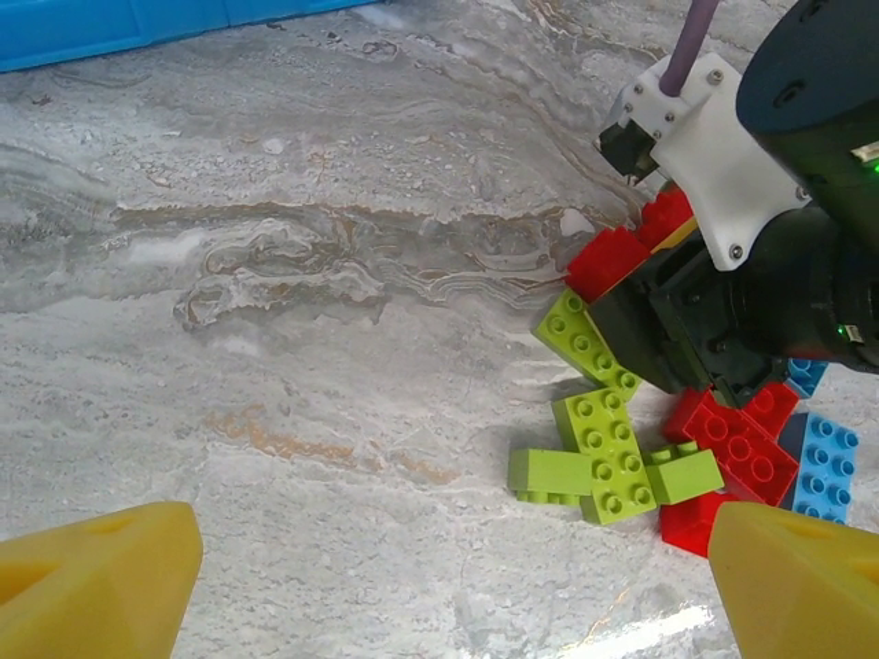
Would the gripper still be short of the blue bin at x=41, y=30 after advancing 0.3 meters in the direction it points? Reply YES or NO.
NO.
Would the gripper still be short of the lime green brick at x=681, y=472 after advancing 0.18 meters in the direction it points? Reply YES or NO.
NO.
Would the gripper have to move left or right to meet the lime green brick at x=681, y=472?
Right.
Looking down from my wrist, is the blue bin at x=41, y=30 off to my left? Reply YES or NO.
YES.
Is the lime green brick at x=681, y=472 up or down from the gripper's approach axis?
Down.
